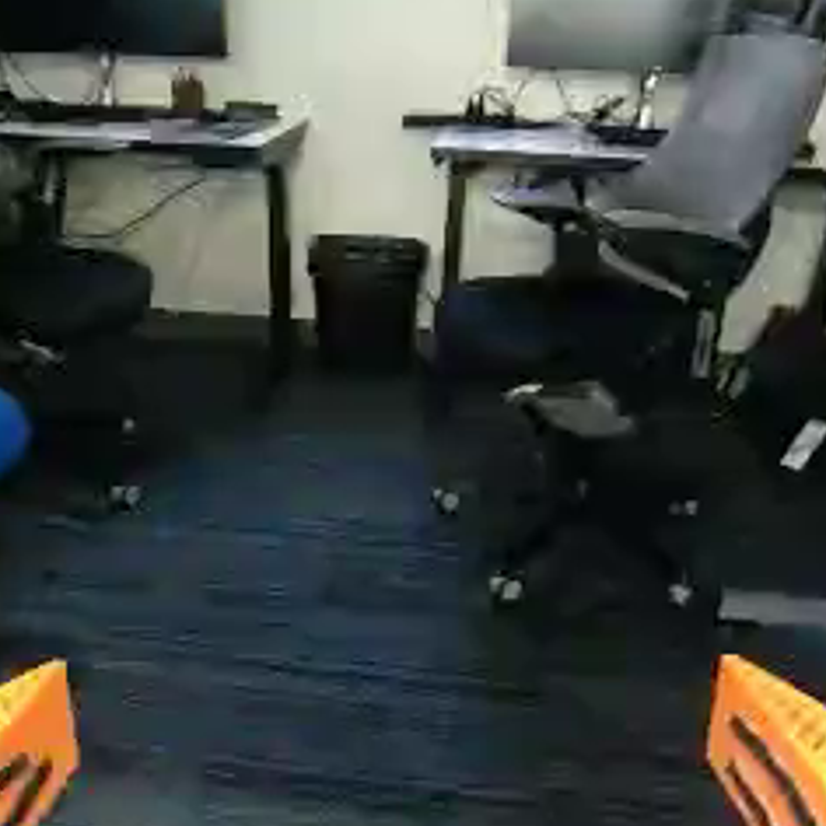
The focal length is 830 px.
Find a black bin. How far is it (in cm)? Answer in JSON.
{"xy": [365, 274], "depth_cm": 255.2}
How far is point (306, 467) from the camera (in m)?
2.167
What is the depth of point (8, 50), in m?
2.459
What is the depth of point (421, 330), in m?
2.854
